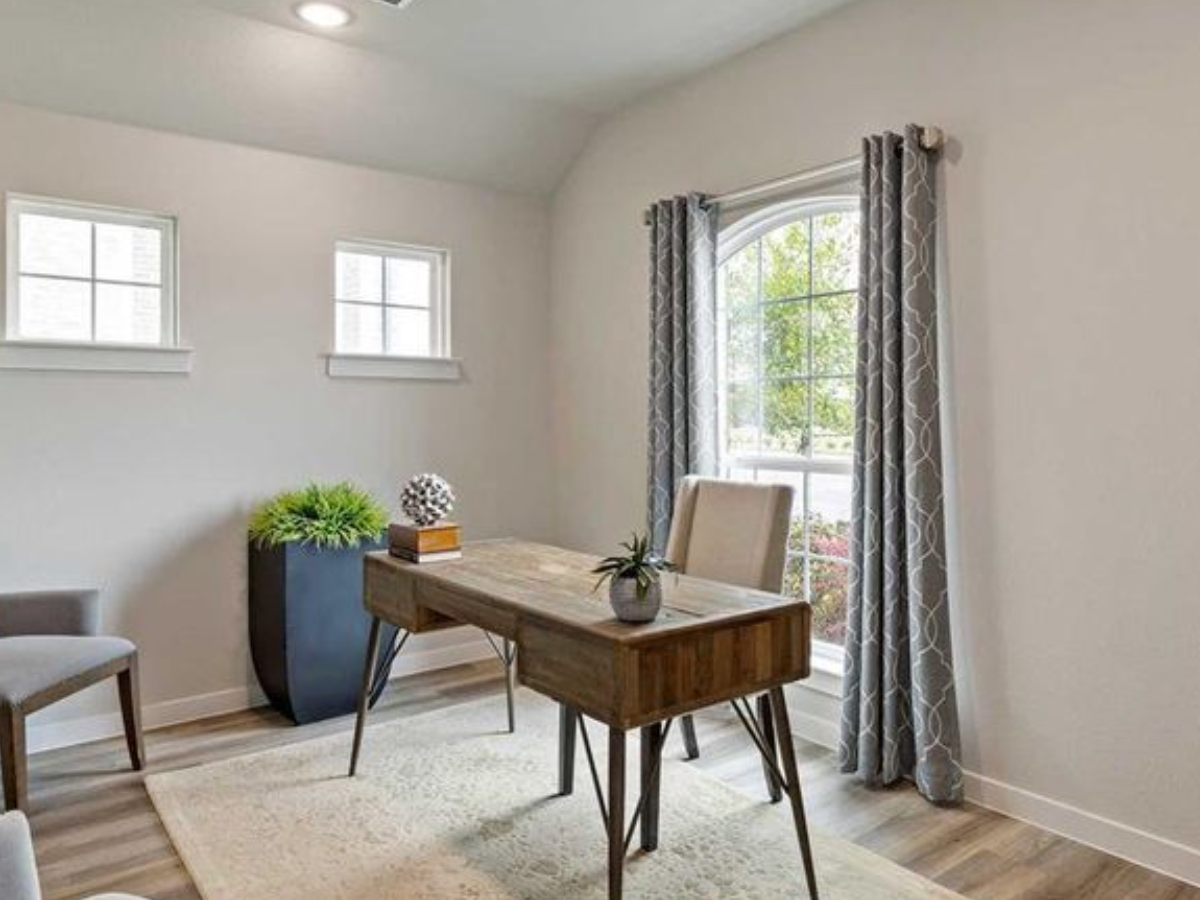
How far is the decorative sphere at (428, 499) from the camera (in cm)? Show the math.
Edge pixels: (399, 499), (455, 499)
Real span ≈ 18.4 cm
Span in the image = 455 - 399 = 56 px
Focal length ≈ 870 px
Distance = focal length · real span / span in the image = 870 · 18.4 / 56 = 285.9 cm
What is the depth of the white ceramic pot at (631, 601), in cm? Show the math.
Edge pixels: (608, 601), (661, 601)
Real span ≈ 11.9 cm
Span in the image = 661 - 608 = 53 px
Distance = focal length · real span / span in the image = 870 · 11.9 / 53 = 195.3 cm
